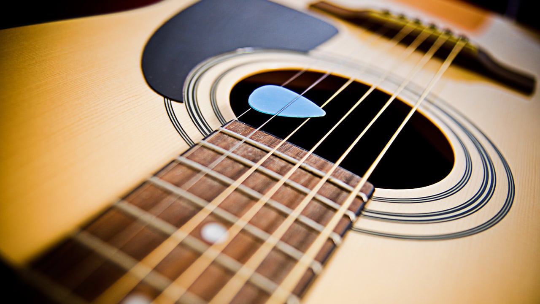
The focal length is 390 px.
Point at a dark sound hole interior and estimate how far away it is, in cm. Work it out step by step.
Pixel: (399, 159)
Endpoints: (237, 85), (451, 166)
Size in pixels = √((451 − 237)² + (166 − 85)²) = 229 px
Actual size ≈ 10.4 cm
Distance = focal length × actual size ÷ size in pixels = 390 × 10.4 ÷ 229 = 17.7 cm
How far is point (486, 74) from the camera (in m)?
0.219
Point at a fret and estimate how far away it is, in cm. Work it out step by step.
Pixel: (204, 247)
Endpoints: (115, 205), (319, 270)
Size in pixels = √((319 − 115)² + (270 − 205)²) = 214 px
Actual size ≈ 5.0 cm
Distance = focal length × actual size ÷ size in pixels = 390 × 5.0 ÷ 214 = 9.1 cm
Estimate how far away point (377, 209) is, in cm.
11.7
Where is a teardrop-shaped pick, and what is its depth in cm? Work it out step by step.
Pixel: (281, 101)
Endpoints: (249, 95), (325, 112)
Size in pixels = √((325 − 249)² + (112 − 95)²) = 78 px
Actual size ≈ 2.9 cm
Distance = focal length × actual size ÷ size in pixels = 390 × 2.9 ÷ 78 = 14.5 cm
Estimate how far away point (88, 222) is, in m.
0.092
